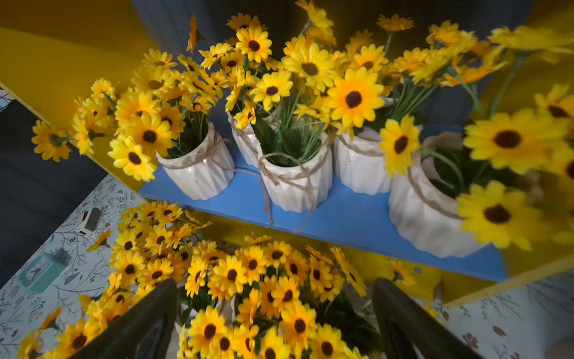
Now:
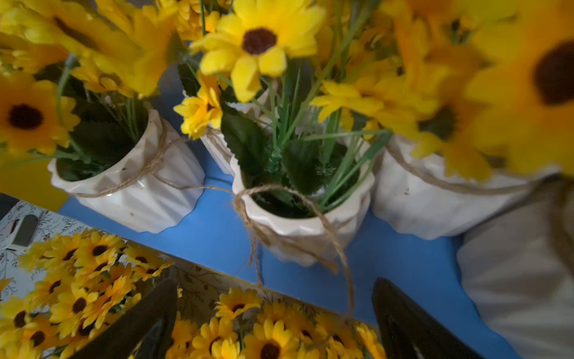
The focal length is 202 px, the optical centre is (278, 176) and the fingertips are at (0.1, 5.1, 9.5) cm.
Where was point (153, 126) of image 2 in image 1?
[212, 131]
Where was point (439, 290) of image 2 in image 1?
[376, 221]
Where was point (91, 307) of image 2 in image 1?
[169, 238]
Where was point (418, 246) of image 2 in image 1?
[368, 199]
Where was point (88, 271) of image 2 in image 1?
[165, 221]
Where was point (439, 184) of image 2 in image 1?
[362, 152]
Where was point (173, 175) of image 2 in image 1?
[220, 160]
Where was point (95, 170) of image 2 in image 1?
[180, 154]
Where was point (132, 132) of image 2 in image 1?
[199, 136]
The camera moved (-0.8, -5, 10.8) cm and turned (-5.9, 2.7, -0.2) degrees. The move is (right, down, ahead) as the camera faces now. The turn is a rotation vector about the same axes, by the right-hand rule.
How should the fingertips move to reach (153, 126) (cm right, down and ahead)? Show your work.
Match in image 1: (212, 131)
Lens distortion: small
Without the rotation = (212, 131) rotated by (5.9, -2.7, 0.2) degrees = (199, 107)
Disparity in x = 199 - 153 = 46 px
Pixels from centre = 199 - 278 = -79 px
Depth = (focal length * move right - pixels from centre * move ahead) / disparity = (202 * (-0.8) - (-79) * 10.8) / 46 = (-161.6 - (-853.2)) / 46 = 691.6 / 46 = 15.0 cm
Right of the camera ≈ -9.3 cm
Down from the camera ≈ -3.4 cm
Offset = (right, down, depth) - fingertips = (-9.3, -3.4, 15.0) - (0.1, 5.1, 9.5) = (-9.4, -8.5, 5.5) cm
If I closed now, would that point be between the fingertips? no
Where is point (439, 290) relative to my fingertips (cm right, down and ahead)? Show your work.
Match in image 1: (376, 221)
Lens distortion: small
Without the rotation = (376, 221) rotated by (5.9, -2.7, 0.2) degrees = (363, 199)
Disparity in y = 199 - 290 = -91 px
Pixels from centre = 199 - 176 = 23 px
Depth = (focal length * move down - pixels from centre * move ahead) / disparity = (202 * (-5) - 23 * 10.8) / (-91) = (-1010 - 248.4) / (-91) = -1258.4 / (-91) = 13.8 cm
Right of the camera ≈ 11.1 cm
Down from the camera ≈ 7.4 cm
Offset = (right, down, depth) - fingertips = (11.1, 7.4, 13.8) - (0.1, 5.1, 9.5) = (11.0, 2.3, 4.3) cm
If I closed now, would that point be between the fingertips? no
